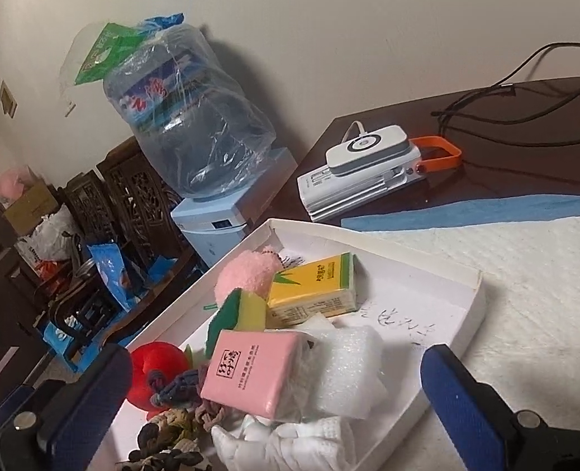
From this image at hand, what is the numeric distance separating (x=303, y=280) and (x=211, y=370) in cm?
11.3

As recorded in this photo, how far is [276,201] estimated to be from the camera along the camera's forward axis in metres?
0.516

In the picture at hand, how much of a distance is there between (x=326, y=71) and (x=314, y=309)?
0.589m

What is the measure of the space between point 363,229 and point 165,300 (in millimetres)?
718

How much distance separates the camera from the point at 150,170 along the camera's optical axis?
1.117 metres

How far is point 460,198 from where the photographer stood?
324 mm

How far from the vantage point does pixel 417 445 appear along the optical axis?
16.5 centimetres

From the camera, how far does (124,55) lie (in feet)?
1.876

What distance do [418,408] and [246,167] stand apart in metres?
0.625

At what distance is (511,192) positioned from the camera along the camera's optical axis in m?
0.291

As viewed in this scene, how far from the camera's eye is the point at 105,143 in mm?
1279

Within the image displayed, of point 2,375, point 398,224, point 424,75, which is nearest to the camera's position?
point 398,224

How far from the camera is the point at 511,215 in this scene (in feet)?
0.877

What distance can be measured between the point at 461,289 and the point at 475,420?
0.162 m

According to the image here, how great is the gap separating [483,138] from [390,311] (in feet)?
0.955

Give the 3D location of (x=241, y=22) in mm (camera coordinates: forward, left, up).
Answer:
(679, 108, 492)

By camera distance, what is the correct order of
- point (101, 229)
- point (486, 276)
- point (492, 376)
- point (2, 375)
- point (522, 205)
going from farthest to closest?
point (2, 375)
point (101, 229)
point (522, 205)
point (486, 276)
point (492, 376)

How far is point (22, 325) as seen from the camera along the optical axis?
2116 millimetres

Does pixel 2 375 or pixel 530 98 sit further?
pixel 2 375

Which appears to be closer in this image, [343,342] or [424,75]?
[343,342]

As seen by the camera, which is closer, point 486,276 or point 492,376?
point 492,376

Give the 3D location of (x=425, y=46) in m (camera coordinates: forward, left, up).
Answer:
(0.548, -0.260, 0.361)

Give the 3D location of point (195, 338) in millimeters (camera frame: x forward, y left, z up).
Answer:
(337, 97, -106)
